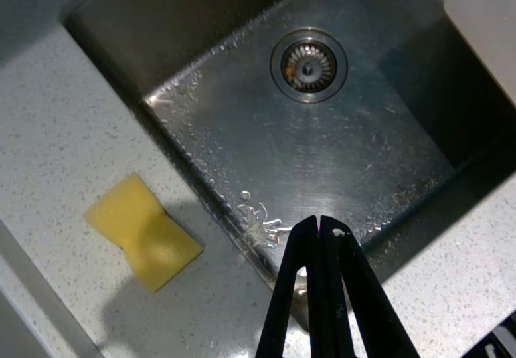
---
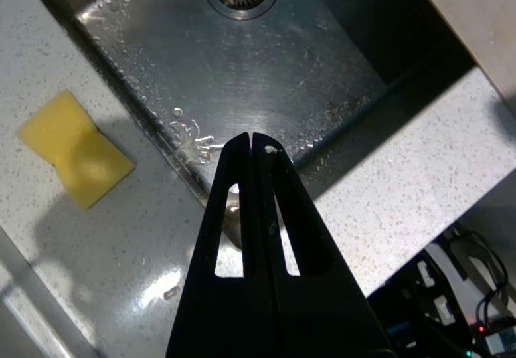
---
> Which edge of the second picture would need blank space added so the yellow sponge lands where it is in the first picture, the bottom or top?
top
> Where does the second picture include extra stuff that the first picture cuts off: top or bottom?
bottom
